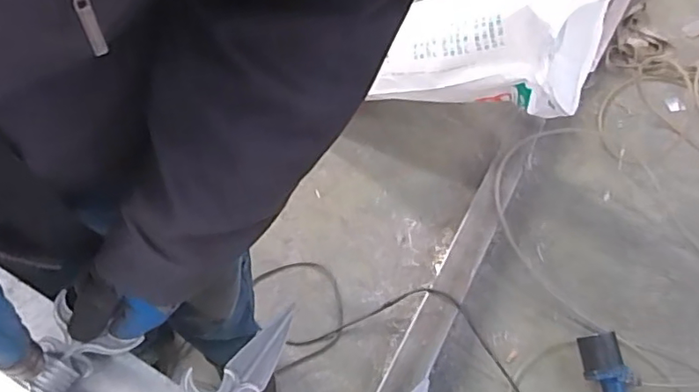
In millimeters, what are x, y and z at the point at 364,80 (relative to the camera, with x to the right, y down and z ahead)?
(11, -80, 409)

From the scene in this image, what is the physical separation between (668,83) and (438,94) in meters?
0.679

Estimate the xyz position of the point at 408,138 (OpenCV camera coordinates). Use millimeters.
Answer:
(159, -150, 1528)

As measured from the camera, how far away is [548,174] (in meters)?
1.426

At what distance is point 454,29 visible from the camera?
48.61 inches

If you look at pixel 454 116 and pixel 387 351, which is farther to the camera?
pixel 454 116

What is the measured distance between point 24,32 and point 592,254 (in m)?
1.302

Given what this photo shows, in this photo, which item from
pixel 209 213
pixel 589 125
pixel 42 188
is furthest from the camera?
pixel 589 125

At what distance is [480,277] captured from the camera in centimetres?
126.4

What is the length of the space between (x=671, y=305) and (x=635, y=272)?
0.336 feet

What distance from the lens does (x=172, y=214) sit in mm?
420

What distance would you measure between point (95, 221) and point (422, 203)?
3.265ft

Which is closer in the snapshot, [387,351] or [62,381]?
[62,381]

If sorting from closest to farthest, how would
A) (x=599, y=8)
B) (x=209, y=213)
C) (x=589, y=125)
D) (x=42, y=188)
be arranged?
(x=42, y=188), (x=209, y=213), (x=599, y=8), (x=589, y=125)

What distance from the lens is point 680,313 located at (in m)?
1.212

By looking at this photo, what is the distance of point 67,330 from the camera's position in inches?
18.79

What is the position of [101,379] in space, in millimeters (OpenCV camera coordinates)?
(-211, 158, 483)

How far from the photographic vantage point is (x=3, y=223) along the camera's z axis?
0.387m

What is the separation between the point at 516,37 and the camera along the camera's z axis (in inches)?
46.69

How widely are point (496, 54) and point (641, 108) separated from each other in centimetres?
56.8

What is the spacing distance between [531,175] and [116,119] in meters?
1.171

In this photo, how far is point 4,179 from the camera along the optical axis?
36.1 centimetres

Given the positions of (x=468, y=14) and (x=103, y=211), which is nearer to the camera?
(x=103, y=211)
